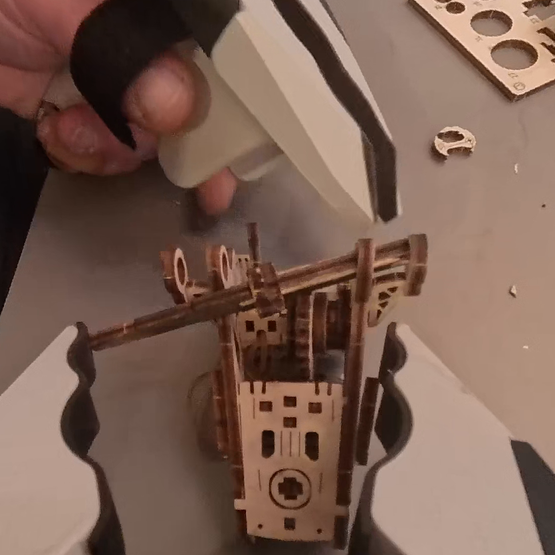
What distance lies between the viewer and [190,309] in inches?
5.17

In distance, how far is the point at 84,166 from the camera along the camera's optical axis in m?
0.203

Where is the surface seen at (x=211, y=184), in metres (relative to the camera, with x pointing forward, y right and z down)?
(0.210, -0.031, -0.037)

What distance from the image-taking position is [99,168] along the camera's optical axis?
0.680 ft

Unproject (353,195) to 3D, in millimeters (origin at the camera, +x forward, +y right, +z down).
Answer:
(142, 21, -21)

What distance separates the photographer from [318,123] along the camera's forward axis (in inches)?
5.45

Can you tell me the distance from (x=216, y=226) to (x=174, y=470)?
0.110 metres

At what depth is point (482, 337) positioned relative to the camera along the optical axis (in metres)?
0.186

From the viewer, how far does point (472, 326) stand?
0.188m

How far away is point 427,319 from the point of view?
19.0 centimetres

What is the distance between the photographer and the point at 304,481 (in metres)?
0.129

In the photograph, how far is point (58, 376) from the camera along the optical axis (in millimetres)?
97

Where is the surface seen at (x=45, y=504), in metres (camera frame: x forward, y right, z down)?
(0.065, -0.037, 0.036)
